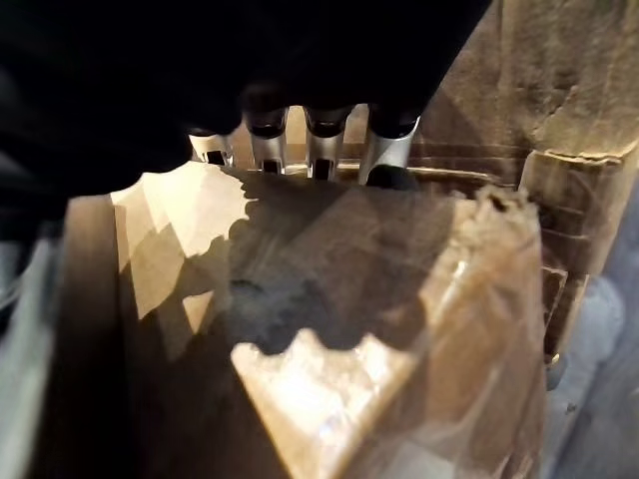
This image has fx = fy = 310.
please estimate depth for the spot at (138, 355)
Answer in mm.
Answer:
98 mm
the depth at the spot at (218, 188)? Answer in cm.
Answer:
11.6 cm
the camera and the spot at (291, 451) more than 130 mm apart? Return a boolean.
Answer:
false
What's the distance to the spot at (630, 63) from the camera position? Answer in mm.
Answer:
91 mm
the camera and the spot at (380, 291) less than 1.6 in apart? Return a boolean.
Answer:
false
